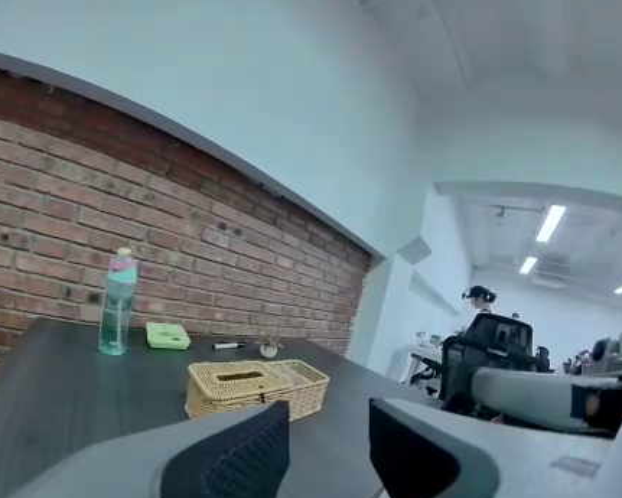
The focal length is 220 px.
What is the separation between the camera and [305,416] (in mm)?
414

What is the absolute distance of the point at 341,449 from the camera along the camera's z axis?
1.018 ft

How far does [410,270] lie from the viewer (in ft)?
5.68

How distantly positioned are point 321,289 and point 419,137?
1.65m

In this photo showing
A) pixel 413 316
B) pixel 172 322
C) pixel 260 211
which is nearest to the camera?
pixel 172 322

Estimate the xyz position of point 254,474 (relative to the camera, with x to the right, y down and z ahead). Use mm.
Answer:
(-25, 84, 55)

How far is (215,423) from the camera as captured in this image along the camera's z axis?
0.06m

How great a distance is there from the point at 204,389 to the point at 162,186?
0.70 m

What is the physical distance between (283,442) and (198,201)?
87.6 centimetres

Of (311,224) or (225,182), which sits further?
(311,224)

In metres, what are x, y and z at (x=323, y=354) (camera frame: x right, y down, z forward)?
(0.056, 0.509, 0.968)

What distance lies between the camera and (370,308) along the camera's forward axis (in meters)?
1.52

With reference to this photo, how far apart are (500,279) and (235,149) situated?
19.194ft

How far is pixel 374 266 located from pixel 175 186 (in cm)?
134.7

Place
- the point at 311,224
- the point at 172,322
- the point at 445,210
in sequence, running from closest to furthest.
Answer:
1. the point at 172,322
2. the point at 311,224
3. the point at 445,210

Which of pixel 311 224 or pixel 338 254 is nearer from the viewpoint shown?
pixel 311 224

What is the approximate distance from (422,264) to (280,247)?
166.0 cm

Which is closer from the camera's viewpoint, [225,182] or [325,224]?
[225,182]

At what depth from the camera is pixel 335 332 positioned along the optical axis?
1405 mm

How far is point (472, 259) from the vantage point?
4.65 m

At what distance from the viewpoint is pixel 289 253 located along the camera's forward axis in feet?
3.64

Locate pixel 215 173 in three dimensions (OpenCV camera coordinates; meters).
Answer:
(-0.372, -0.301, 0.838)

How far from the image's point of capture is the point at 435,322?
312.5 cm
